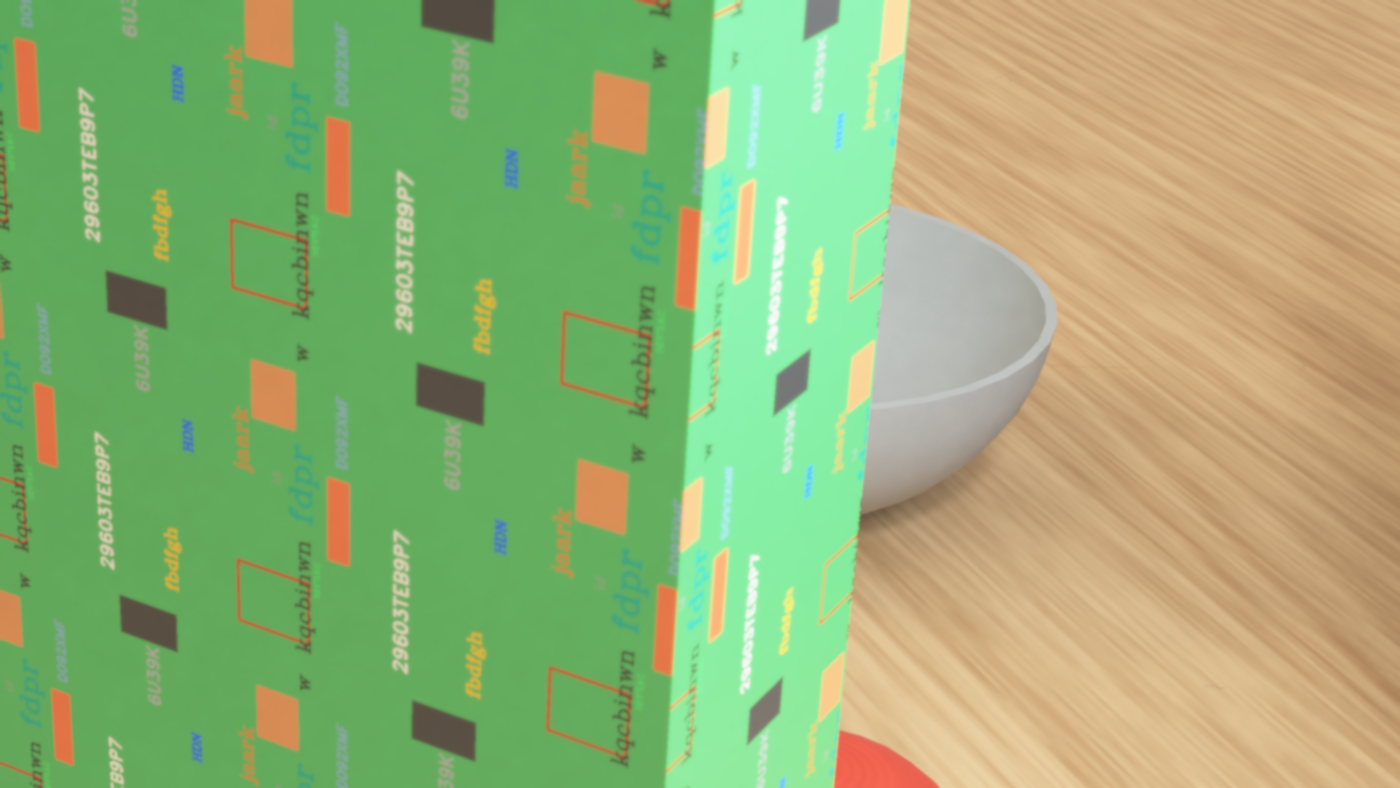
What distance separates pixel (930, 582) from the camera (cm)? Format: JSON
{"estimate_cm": 66.8}

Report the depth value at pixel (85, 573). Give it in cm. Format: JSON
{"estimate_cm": 37.3}

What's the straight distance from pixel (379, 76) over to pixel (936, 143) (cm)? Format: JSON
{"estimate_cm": 67.3}

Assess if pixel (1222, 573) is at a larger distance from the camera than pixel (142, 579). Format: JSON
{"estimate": true}

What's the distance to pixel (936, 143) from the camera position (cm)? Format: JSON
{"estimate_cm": 97.4}

